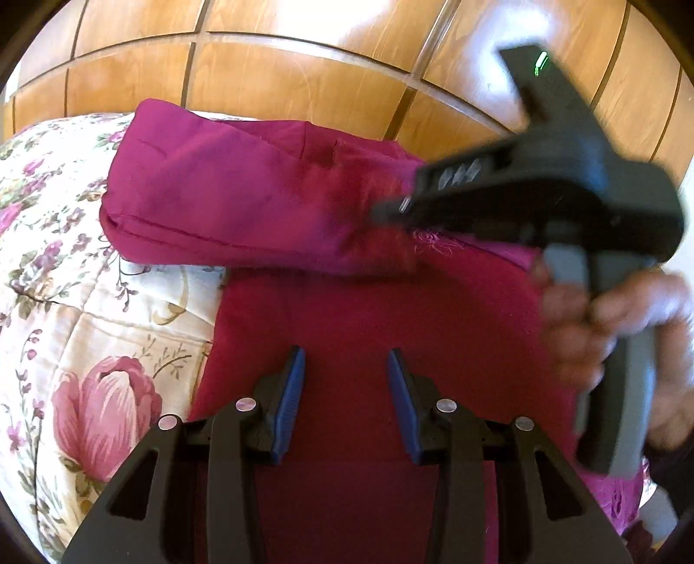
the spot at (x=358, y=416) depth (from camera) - 10.5cm
